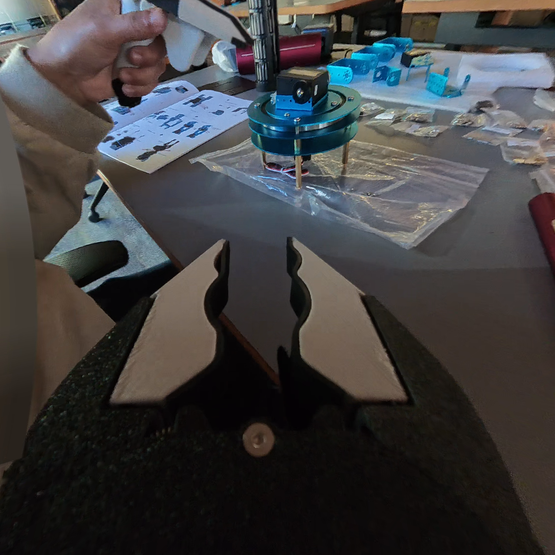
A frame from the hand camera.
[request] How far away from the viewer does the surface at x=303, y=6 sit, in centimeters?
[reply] 139.5 centimeters
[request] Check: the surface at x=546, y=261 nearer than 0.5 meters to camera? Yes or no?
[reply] yes
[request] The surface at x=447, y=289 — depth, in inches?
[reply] 8.2 inches
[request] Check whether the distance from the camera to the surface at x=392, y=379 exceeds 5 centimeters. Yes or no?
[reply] yes
